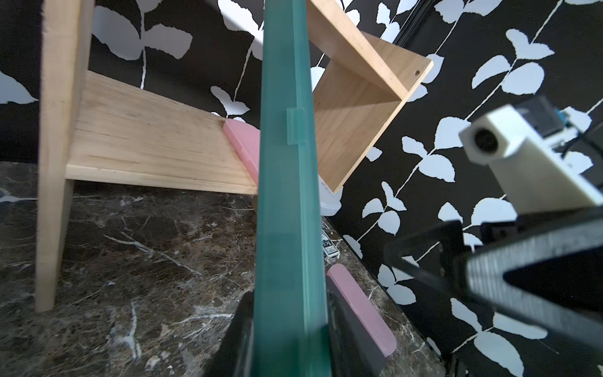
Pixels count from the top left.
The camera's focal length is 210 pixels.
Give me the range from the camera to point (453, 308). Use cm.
From the lens, point (453, 308) is about 63.5 centimeters away.
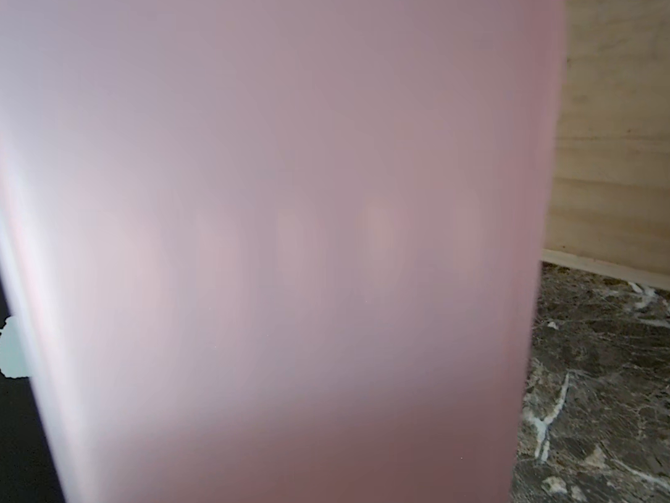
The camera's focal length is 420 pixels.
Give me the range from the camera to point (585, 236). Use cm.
From the lens, point (585, 236) is about 19.6 centimeters away.
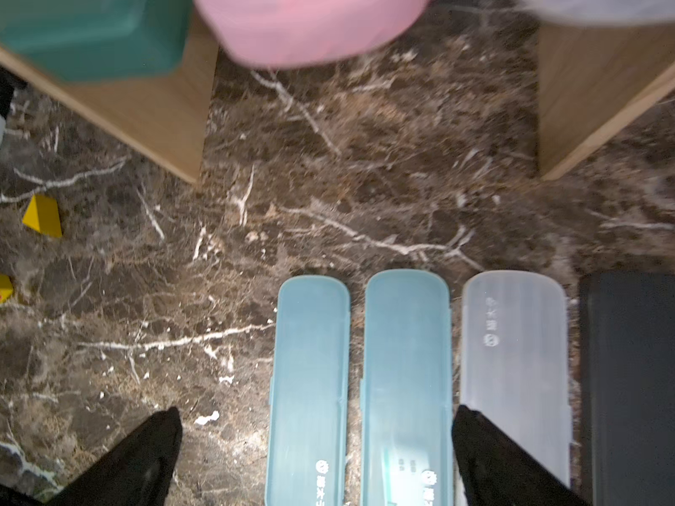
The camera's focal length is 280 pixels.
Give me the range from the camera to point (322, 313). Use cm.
From the lens, point (322, 313) is about 28.2 centimeters away.
